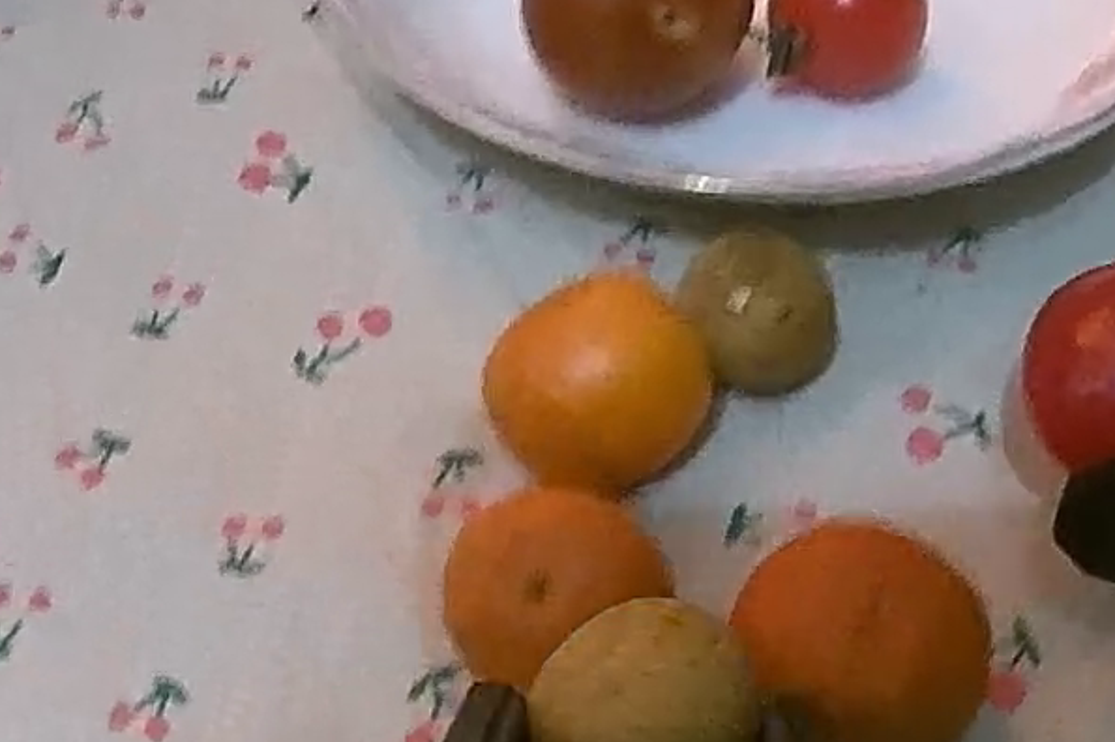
At which pixel can you see a dark red tomato, and how far away, in m?
=> (x=636, y=2), 0.23 m
How far from the camera would you say the brownish-green fruit at (x=758, y=311) is? No need to be exact. Reply in plain English.
=> Estimated at 0.22 m.
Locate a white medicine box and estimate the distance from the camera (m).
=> No white medicine box in view, so I can't say.
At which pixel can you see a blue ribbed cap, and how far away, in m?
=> This photo doesn't show any blue ribbed cap.
Can you see a small red tomato? Answer yes or no.
=> yes
